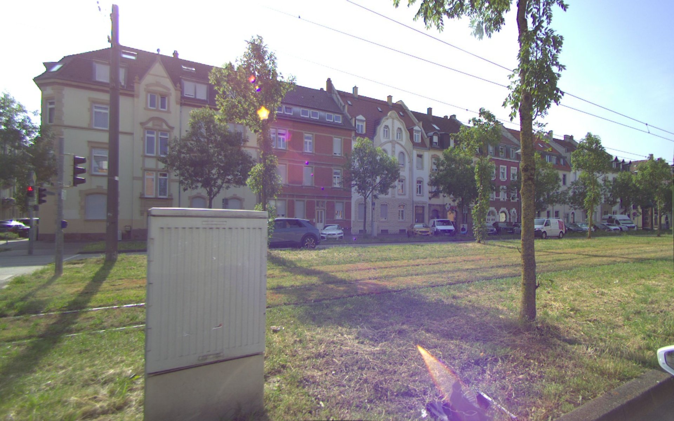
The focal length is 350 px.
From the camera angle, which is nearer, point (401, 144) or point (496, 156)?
point (401, 144)

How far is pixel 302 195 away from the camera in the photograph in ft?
123

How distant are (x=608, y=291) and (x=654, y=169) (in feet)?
119

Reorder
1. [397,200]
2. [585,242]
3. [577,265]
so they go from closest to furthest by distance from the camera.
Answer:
[577,265] → [585,242] → [397,200]

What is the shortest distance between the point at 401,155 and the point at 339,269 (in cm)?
3648

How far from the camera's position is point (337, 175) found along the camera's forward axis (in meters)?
39.6

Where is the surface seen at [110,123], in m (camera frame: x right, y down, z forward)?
(-7.66, -2.87, 11.56)

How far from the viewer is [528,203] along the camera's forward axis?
427 centimetres

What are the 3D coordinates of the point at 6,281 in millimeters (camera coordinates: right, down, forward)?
(-7751, 1530, 8046)

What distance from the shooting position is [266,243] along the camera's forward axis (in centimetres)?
254

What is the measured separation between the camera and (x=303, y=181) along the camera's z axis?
37506 mm

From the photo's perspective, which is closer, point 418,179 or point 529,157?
point 529,157

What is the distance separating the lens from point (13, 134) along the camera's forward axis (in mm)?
20785

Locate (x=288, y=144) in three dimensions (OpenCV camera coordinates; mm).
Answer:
(-5379, -6980, 36447)

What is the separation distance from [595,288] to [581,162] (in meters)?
25.0

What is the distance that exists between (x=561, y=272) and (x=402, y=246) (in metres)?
7.80

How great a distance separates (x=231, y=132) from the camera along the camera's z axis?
83.1 feet

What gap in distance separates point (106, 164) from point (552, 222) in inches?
1432

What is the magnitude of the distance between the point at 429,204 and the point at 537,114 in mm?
43741

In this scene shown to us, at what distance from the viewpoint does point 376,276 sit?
887cm

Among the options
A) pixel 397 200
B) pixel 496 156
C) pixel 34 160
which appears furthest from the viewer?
pixel 496 156

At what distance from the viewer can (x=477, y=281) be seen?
7894 millimetres
